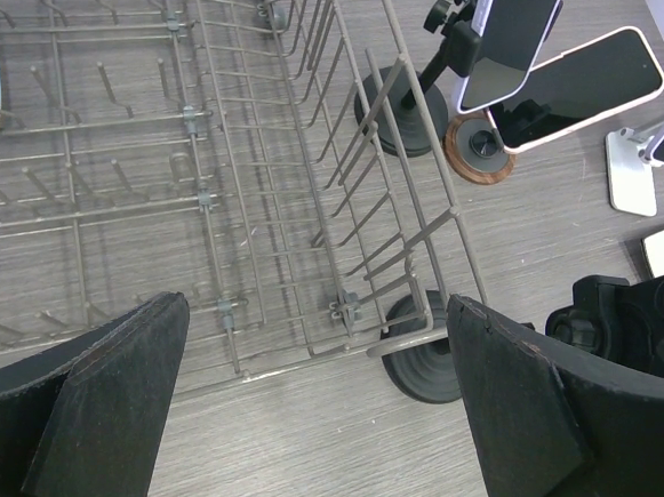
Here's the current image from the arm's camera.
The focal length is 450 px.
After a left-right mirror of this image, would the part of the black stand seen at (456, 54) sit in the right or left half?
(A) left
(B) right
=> A
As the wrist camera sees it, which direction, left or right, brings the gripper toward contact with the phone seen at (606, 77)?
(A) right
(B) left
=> A
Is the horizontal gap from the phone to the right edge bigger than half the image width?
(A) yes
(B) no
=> B
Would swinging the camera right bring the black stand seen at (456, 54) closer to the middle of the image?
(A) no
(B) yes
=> B
